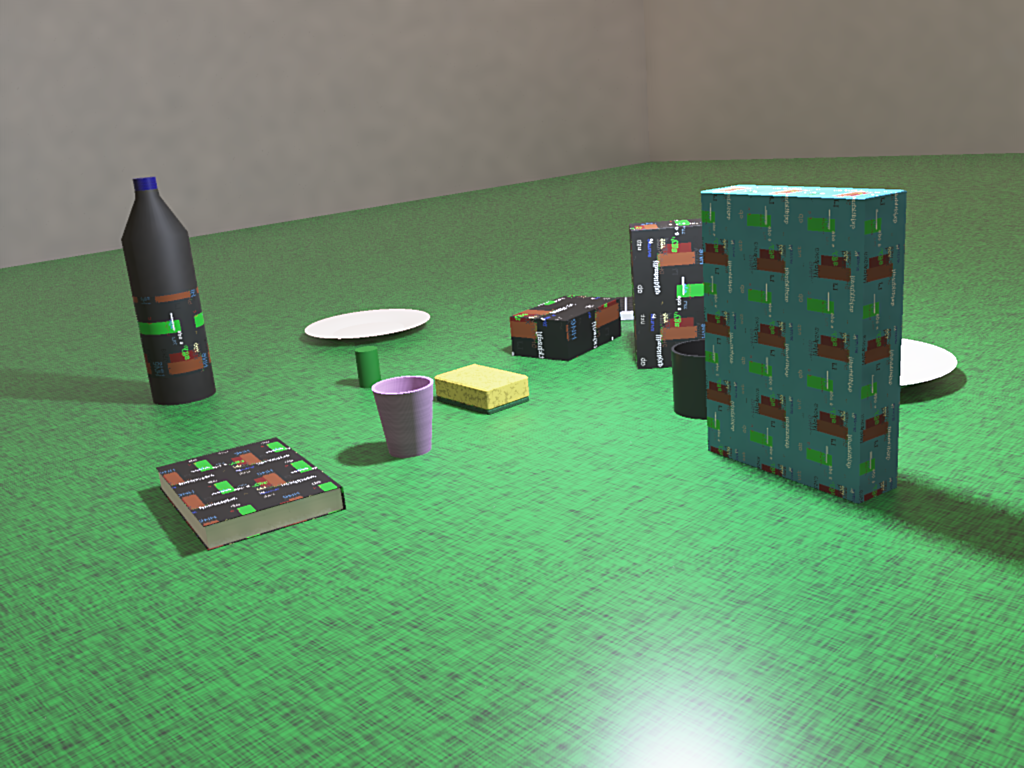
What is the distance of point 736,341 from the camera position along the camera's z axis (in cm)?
93.0

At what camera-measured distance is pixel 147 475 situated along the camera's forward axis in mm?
1072

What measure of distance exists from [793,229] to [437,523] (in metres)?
0.41

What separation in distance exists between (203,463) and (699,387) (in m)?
0.55

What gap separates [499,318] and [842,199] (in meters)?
0.97

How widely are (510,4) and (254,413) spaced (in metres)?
3.61

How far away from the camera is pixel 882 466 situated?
854 millimetres

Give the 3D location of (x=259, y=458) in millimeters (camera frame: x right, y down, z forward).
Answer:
(-270, 80, 1021)

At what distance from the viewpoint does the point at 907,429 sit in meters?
1.01

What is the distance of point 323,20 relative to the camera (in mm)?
3723

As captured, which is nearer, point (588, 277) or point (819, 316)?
point (819, 316)

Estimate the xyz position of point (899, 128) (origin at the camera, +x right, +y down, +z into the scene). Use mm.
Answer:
(1732, -1142, 4265)

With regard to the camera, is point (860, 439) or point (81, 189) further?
point (81, 189)

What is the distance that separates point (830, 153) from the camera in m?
4.52

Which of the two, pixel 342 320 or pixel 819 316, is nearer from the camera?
pixel 819 316

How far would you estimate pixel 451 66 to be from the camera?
4.20 meters

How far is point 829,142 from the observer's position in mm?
4512
